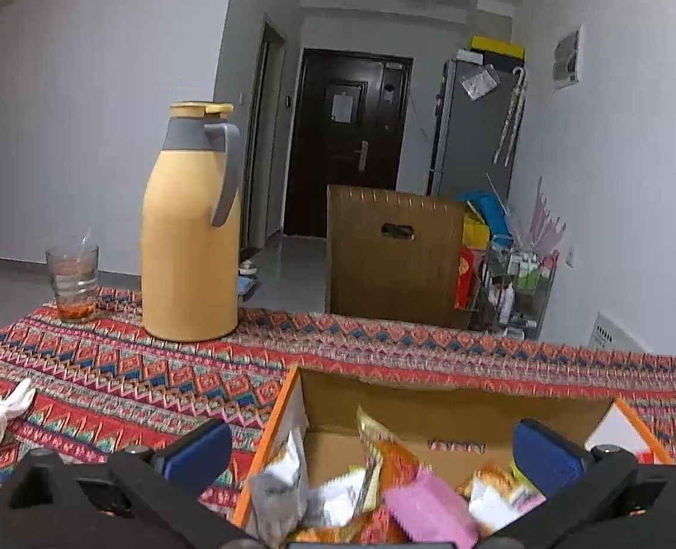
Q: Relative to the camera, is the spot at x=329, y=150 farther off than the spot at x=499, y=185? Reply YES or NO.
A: YES
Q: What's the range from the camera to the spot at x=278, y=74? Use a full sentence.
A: The camera sees the spot at x=278, y=74 at a depth of 3.77 m.
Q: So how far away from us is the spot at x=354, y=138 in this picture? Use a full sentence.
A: The picture puts the spot at x=354, y=138 at a depth of 4.63 m.
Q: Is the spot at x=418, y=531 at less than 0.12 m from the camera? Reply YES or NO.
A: NO
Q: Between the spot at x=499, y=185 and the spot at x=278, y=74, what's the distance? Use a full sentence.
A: Measured point to point, the spot at x=499, y=185 and the spot at x=278, y=74 are 2.25 m apart.
